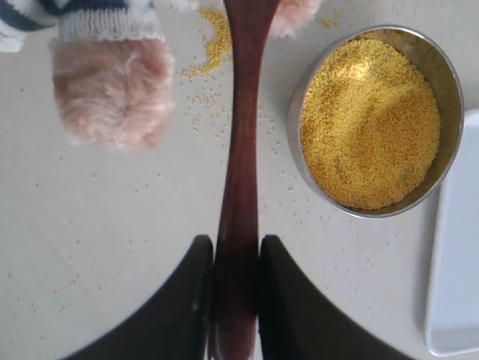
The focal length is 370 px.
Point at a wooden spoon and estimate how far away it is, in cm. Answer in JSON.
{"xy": [235, 275], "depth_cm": 10.1}
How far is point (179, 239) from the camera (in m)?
0.311
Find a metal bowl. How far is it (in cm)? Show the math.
Location: (420, 49)
Edge pixels: (327, 199), (429, 39)
Size in pixels = √((429 − 327)² + (199 − 39)²) = 190 px
True size ≈ 13.8 cm
Distance from the camera = focal length × true size / size in pixels = 370 × 13.8 / 190 = 26.9 cm
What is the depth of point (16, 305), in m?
0.285
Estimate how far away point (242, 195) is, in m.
0.104
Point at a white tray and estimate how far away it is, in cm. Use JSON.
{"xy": [451, 326], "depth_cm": 40.8}
